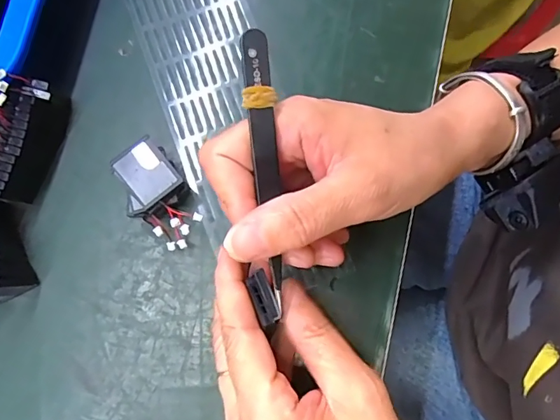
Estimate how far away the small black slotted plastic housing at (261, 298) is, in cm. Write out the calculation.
Opposite edges: (253, 272), (273, 324)
True span across the line of sight ≈ 2.5 cm
Apparent span = √((273 − 253)² + (324 − 272)²) = 56 px
Focal length ≈ 450 px
Distance from the camera = focal length × true span ÷ apparent span = 450 × 2.5 ÷ 56 = 20.1 cm
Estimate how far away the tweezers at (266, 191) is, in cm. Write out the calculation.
Opposite edges: (257, 29), (266, 315)
True span across the line of sight ≈ 12.0 cm
Apparent span = √((266 − 257)² + (315 − 29)²) = 286 px
Distance from the camera = focal length × true span ÷ apparent span = 450 × 12.0 ÷ 286 = 18.9 cm
